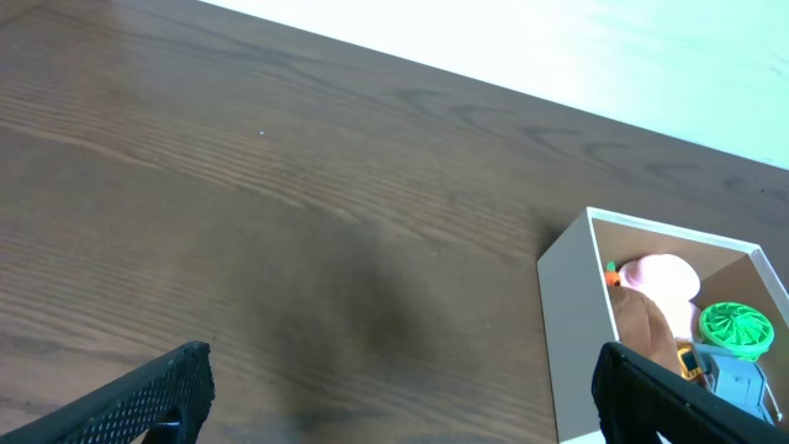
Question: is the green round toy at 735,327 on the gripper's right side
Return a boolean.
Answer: True

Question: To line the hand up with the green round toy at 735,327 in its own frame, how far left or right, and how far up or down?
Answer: 0.299 metres right; 0.166 metres down.

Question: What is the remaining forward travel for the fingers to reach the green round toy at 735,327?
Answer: 0.204 metres.

